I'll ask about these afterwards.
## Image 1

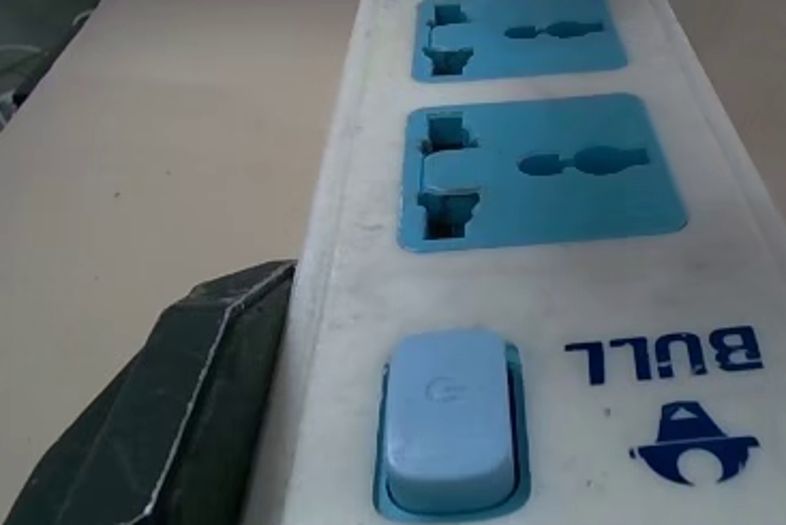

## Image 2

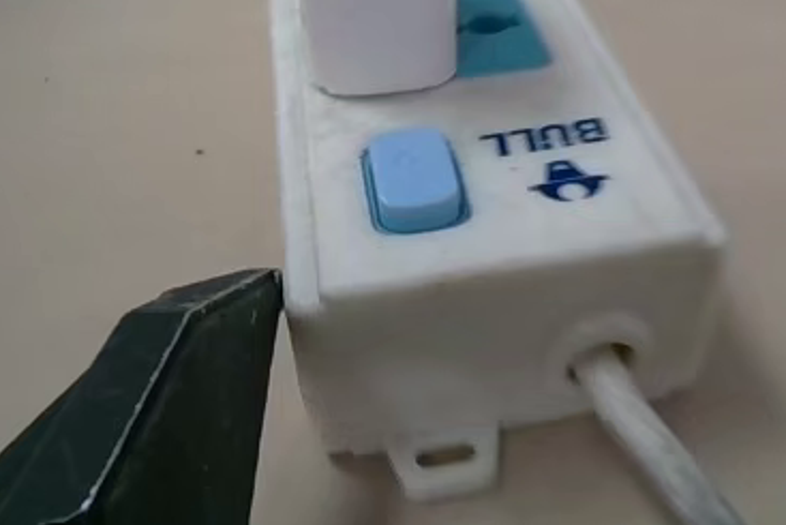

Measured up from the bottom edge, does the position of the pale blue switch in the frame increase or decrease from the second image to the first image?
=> Decrease
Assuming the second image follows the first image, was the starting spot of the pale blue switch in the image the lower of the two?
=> Yes
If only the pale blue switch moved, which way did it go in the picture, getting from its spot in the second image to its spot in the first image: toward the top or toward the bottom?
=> Toward the bottom
